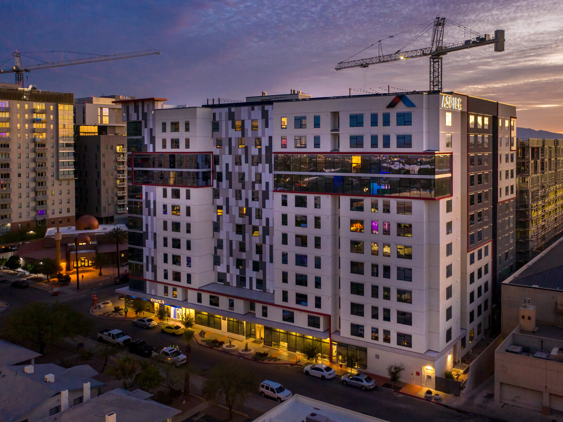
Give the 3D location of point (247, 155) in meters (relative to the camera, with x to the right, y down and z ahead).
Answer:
(-4.00, -6.65, 57.20)

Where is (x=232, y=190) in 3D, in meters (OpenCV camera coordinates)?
(-5.97, -2.57, 58.91)

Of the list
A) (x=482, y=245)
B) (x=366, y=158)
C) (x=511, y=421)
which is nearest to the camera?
(x=511, y=421)

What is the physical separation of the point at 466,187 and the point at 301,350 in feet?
82.4

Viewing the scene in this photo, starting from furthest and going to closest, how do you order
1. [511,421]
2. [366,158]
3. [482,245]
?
[482,245] → [366,158] → [511,421]

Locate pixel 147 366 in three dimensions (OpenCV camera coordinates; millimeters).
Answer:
(-11167, 13027, 40666)

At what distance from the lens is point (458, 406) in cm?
4051

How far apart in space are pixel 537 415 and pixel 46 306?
4899 cm

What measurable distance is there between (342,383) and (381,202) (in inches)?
695

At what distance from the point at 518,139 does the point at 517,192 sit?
29.7 ft

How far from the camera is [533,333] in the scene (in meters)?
45.7

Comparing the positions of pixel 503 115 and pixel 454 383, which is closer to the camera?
pixel 454 383

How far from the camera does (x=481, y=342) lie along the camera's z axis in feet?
180

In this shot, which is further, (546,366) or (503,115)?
(503,115)

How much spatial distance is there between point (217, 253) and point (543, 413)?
39152 millimetres

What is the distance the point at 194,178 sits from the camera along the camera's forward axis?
195ft

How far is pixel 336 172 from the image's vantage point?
1901 inches

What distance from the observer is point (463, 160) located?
50.7 metres

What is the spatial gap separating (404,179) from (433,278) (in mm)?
9635

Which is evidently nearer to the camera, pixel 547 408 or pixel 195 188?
pixel 547 408

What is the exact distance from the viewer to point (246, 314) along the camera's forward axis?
189ft

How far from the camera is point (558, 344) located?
4193 centimetres

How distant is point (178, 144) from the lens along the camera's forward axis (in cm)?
6072
